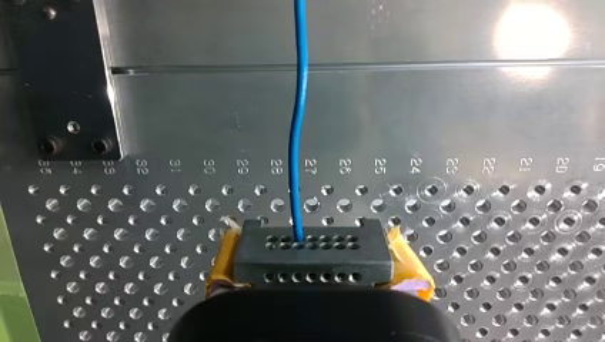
How far away does the spot at <445, 288> sit from the point where this was shot? -> The range from the camera to the spot at <445, 288> is 27.2cm.
Now find how far the spot at <501, 157> is from the spot at <445, 288>. -> The spot at <501, 157> lies at a distance from the spot at <445, 288> of about 8.9cm.
How far is the spot at <169, 153> away from the spot at <161, 234>? -> A string stretched from the spot at <169, 153> to the spot at <161, 234> would measure 5.4cm.
please estimate depth for the spot at <320, 160> -> Along the camera's viewing axis, the spot at <320, 160> is 24.7cm out.
Does the spot at <223, 20> fall at a range of less than 40cm from the camera? Yes or no? -> Yes
What's the straight distance from the spot at <320, 160> over to the spot at <223, 20>? -> The direct distance between the spot at <320, 160> and the spot at <223, 20> works out to 9.1cm.
Depth reading at the spot at <169, 153>? -> The distance between the lens and the spot at <169, 153> is 25.1cm.
So how far away from us is the spot at <161, 234> in this picture? -> The distance from the camera to the spot at <161, 234> is 27.0cm.
